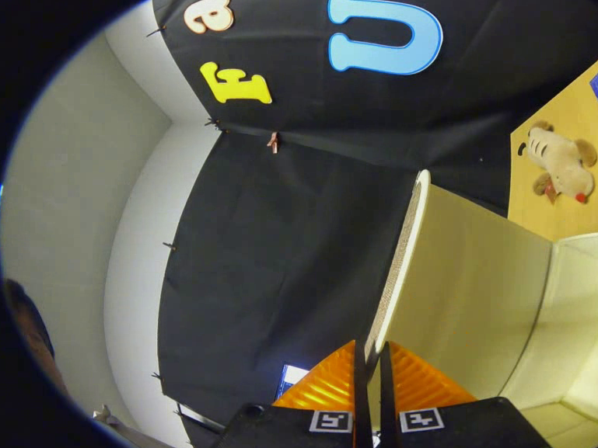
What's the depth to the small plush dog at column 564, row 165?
About 0.244m.
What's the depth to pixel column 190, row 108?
About 1.637m.
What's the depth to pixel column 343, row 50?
About 0.574m.
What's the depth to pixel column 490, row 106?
About 0.526m.
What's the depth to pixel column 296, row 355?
About 0.940m.
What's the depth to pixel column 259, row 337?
About 1.018m.
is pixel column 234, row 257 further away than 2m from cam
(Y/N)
N.
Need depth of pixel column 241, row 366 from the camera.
It's 1.002m away.
